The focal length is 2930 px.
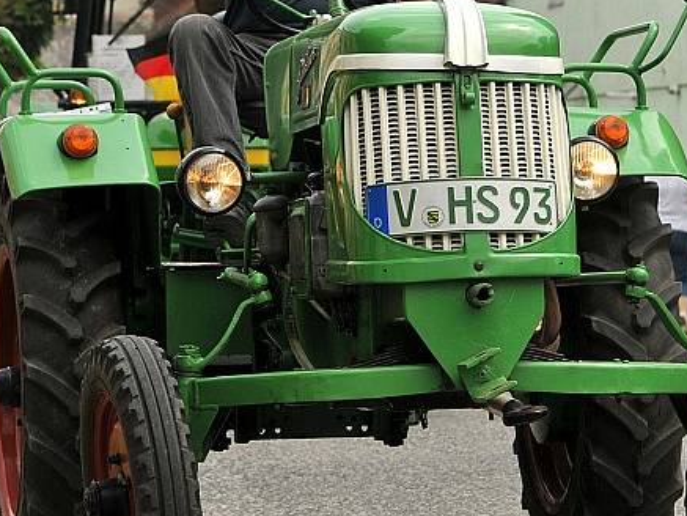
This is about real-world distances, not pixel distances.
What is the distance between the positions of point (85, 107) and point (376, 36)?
313 cm

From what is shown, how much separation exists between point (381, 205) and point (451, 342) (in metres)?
0.40

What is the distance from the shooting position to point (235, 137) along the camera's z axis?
28.1ft

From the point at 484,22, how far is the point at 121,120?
1.63 meters

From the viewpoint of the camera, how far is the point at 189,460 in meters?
7.51

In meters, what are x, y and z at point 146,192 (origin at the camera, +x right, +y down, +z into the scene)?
(-0.60, -0.20, 8.90)

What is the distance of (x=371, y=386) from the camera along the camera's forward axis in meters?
7.58

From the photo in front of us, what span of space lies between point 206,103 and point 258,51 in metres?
0.45

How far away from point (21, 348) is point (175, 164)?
42.7 inches

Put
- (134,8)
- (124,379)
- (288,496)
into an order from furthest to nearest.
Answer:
(134,8) > (288,496) > (124,379)

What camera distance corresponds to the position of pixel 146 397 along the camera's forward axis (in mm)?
7586

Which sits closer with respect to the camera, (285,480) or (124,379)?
(124,379)

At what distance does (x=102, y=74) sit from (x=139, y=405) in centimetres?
145

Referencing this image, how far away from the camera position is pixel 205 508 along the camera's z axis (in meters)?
11.9

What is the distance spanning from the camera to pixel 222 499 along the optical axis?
1231 cm

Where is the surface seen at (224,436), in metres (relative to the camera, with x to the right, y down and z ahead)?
(-0.36, 0.53, 8.75)

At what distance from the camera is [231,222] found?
347 inches

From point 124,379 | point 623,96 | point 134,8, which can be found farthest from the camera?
point 623,96

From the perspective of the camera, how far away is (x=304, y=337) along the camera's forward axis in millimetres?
8259

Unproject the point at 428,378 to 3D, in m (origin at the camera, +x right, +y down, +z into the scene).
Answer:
(0.22, 0.31, 7.64)

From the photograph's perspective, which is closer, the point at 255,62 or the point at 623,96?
the point at 255,62

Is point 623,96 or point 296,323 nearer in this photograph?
point 296,323

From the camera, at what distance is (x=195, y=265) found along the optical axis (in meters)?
8.88
